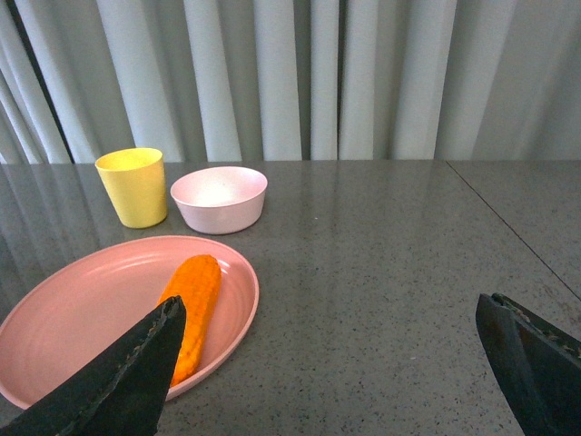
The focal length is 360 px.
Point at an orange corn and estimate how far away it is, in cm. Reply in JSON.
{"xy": [196, 281], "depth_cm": 30.3}
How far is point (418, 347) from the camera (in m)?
0.286
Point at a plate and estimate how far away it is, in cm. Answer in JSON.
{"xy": [75, 313], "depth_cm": 31.6}
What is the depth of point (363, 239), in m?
0.426
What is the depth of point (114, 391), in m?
0.067
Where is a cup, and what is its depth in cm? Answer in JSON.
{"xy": [132, 173], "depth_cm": 40.4}
